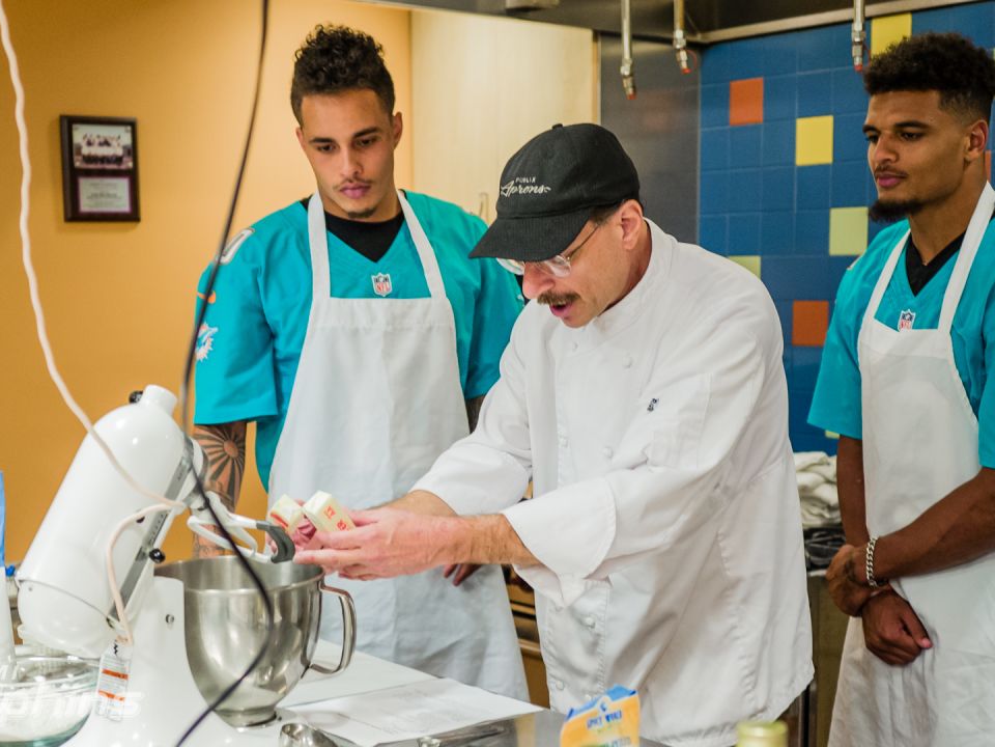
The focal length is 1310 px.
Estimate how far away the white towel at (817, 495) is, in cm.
312.9
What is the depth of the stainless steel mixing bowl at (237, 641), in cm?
145.5
